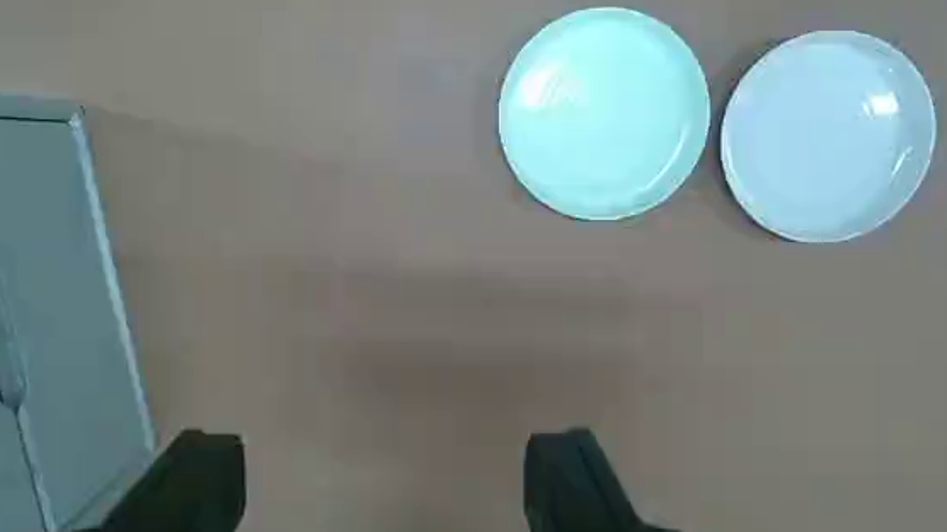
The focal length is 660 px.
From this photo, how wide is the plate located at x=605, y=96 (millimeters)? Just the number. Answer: 184
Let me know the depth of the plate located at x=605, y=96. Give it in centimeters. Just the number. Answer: 58.9
